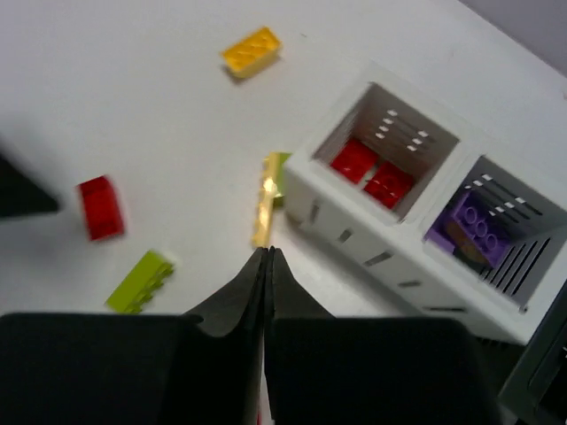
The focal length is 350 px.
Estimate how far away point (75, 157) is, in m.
0.383
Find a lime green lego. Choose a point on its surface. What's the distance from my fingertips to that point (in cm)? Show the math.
Where the fingertips would meet: at (269, 256), depth ~ 14.9 cm
Lime green lego: at (128, 298), depth ~ 31.6 cm
Ahead = object depth - fingertip depth = 31.6 - 14.9 = 16.7 cm
Right of the fingertips ~ -13.6 cm
Down from the fingertips ~ 5.8 cm
Straight-line distance = sqrt(ahead**2 + right**2 + down**2) = sqrt(16.7**2 + (-13.6)**2 + 5.8**2) = 22.3 cm
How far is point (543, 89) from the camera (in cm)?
38.9
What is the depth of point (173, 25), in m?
0.420
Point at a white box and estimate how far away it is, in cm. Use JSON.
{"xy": [502, 301], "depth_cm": 21.3}
